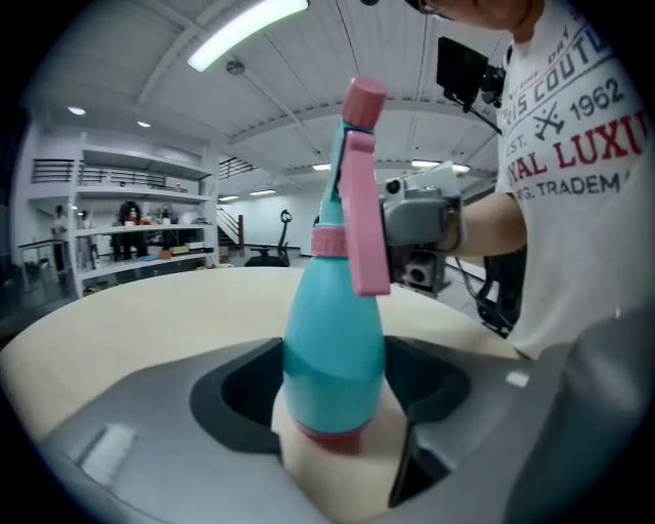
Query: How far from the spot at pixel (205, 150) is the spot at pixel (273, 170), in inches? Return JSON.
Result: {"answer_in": 80.5}
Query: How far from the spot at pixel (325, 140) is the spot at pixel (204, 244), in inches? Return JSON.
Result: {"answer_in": 115.9}
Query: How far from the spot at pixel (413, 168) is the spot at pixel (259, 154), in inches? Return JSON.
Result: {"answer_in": 149.1}
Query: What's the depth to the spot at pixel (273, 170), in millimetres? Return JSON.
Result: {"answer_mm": 3779}
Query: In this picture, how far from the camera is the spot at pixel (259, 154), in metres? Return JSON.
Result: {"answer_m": 3.084}
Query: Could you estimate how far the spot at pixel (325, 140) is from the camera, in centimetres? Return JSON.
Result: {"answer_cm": 267.3}
